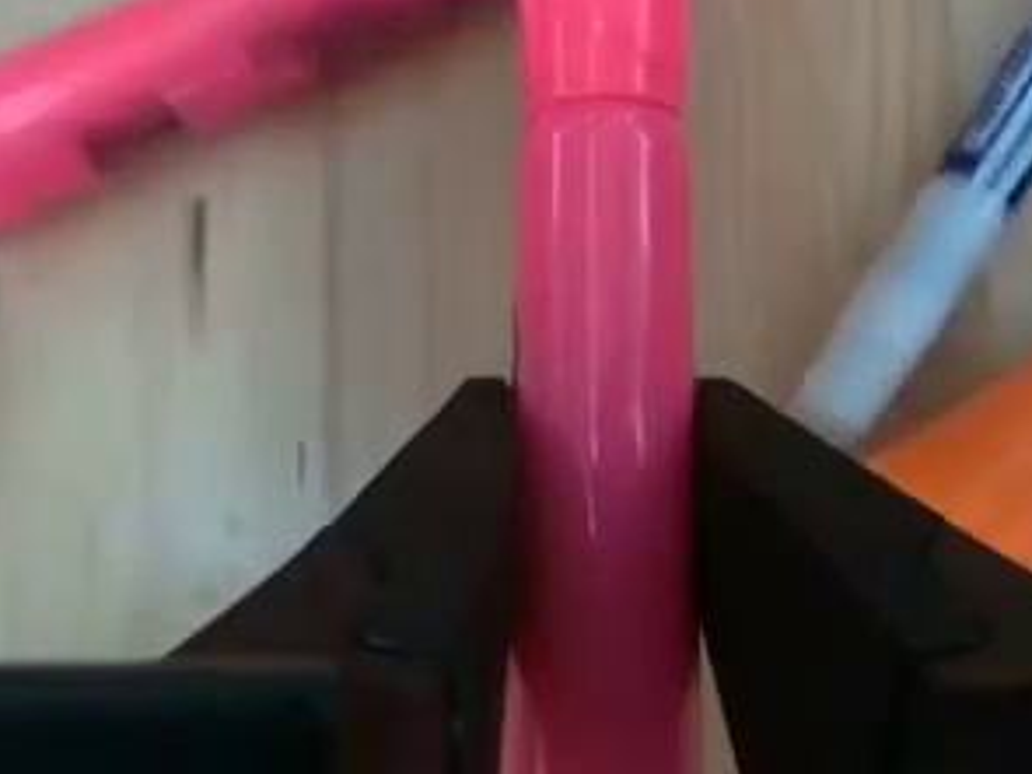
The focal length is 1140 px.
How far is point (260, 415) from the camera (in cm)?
13.2
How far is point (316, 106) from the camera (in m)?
0.141
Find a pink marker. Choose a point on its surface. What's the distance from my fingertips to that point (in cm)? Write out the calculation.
Where the fingertips would meet: at (609, 440), depth ≈ 11.0 cm
Pink marker: at (603, 737), depth ≈ 8.9 cm
Ahead = object depth - fingertip depth = 8.9 - 11.0 = -2.1 cm
Right of the fingertips ≈ -0.2 cm
Down from the fingertips ≈ 2.0 cm
Distance = √(ahead² + right² + down²) = √((-2.1)² + (-0.2)² + 2.0²) = 2.9 cm
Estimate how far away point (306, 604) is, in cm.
6.4
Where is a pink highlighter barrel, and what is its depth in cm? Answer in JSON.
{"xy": [267, 22], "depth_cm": 13.1}
